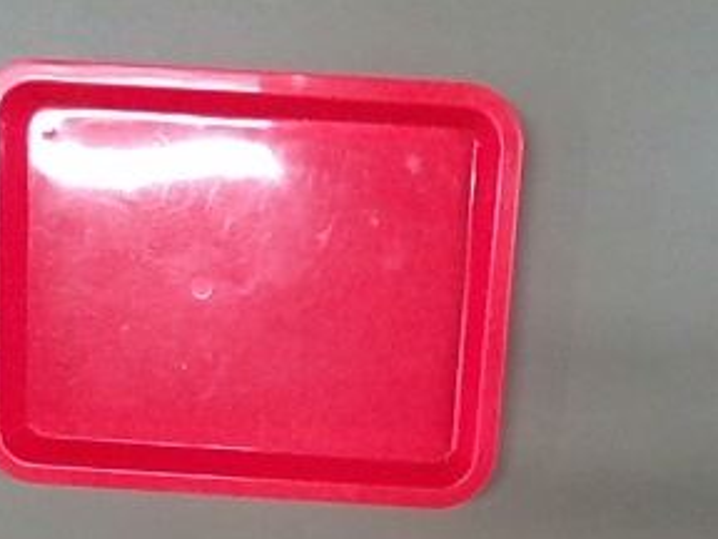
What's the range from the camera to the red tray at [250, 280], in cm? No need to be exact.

I'd say 63 cm.

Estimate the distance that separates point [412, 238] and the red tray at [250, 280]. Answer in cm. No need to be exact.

approx 11 cm

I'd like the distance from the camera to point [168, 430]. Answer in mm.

638 mm, roughly.

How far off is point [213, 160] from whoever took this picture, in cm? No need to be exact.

63 cm.

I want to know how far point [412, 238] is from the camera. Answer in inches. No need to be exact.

25 in, roughly.

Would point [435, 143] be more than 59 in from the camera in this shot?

no

